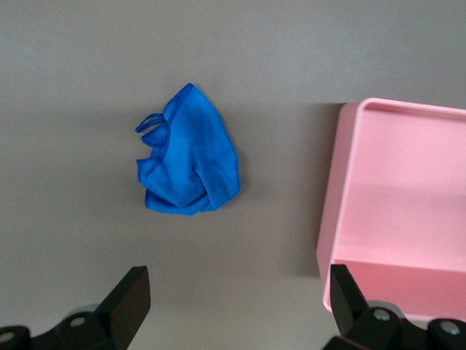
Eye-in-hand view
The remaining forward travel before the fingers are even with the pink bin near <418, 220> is 26.5 centimetres.
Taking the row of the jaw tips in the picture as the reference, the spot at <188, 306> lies below it.
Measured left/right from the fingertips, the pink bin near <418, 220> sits 23.5 centimetres right.
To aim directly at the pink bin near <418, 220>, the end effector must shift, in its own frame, down.
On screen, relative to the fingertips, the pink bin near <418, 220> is higher.
